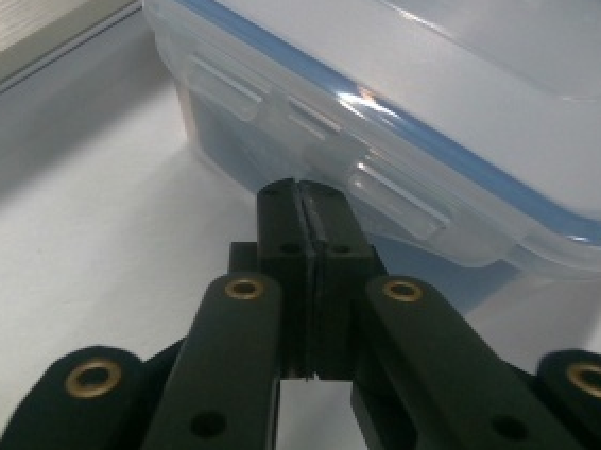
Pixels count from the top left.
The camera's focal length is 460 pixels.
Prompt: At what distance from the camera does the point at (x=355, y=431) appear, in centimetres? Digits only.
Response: 12.1

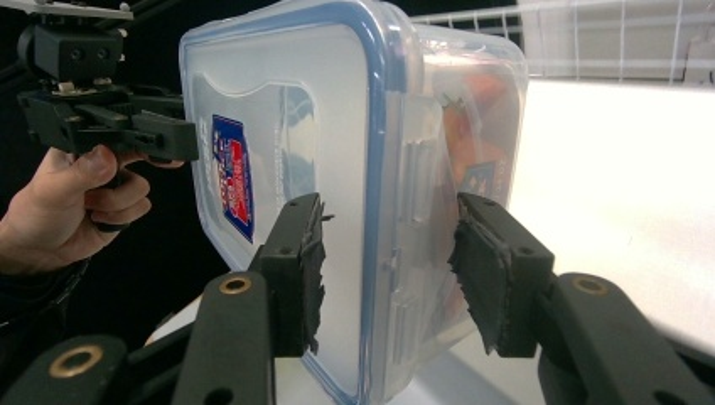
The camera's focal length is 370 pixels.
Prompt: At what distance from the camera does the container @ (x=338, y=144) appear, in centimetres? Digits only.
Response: 10.2

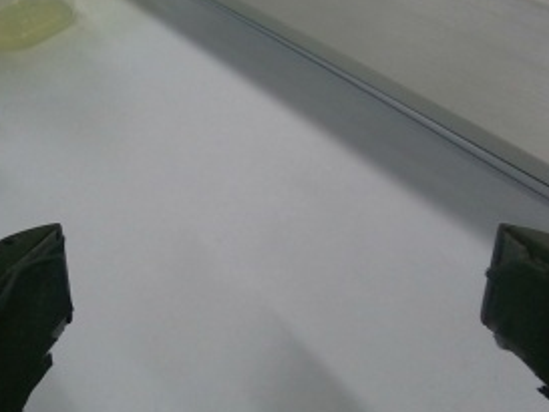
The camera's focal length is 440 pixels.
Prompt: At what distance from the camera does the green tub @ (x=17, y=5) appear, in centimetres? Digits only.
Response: 28.0

